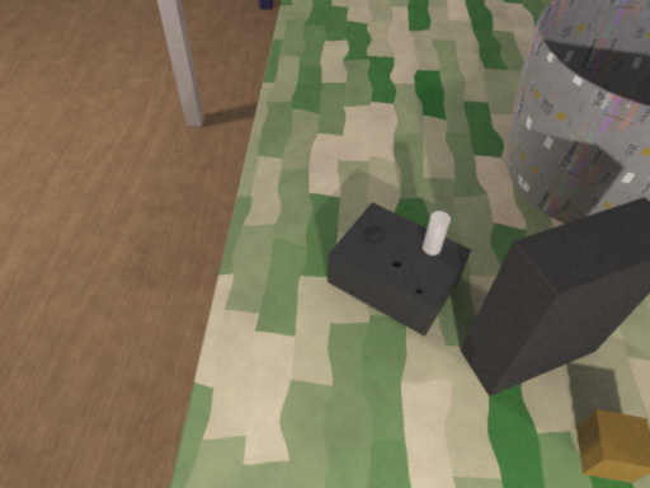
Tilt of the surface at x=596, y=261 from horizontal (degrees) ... 0°
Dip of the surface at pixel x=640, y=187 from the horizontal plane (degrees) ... 83°
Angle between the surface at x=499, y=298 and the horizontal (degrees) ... 90°
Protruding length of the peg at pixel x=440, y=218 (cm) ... 4.2 centimetres
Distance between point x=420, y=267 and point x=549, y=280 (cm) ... 15.5 centimetres
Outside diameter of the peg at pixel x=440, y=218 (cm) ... 1.7 centimetres
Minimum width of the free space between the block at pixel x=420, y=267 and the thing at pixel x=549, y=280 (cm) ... 3.3 centimetres
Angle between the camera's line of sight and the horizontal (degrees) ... 51°
